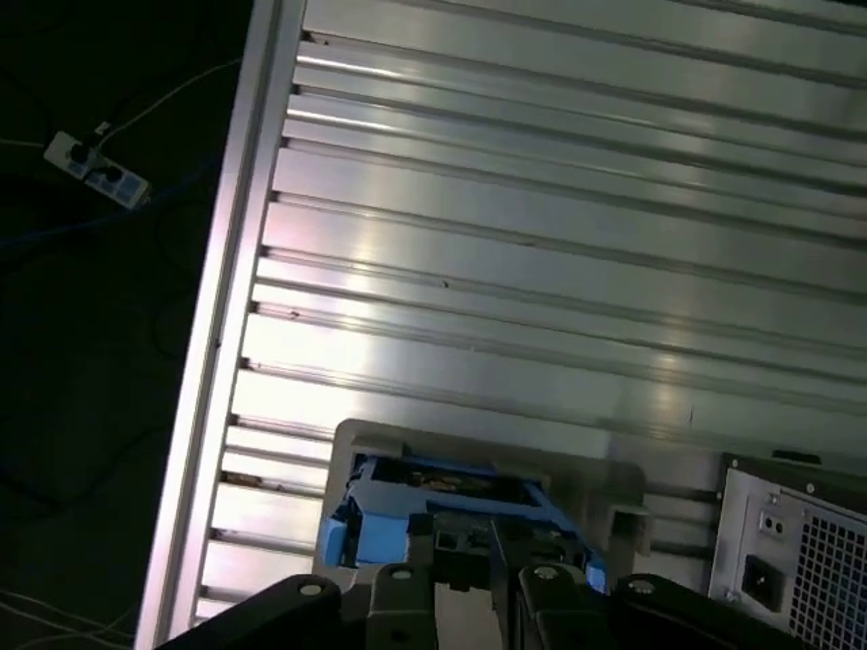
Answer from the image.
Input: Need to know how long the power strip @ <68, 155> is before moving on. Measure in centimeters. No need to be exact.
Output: 24 cm.
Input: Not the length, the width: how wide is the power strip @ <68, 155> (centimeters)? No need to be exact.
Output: 7 cm.
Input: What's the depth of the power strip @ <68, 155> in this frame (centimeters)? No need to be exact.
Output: 117 cm.
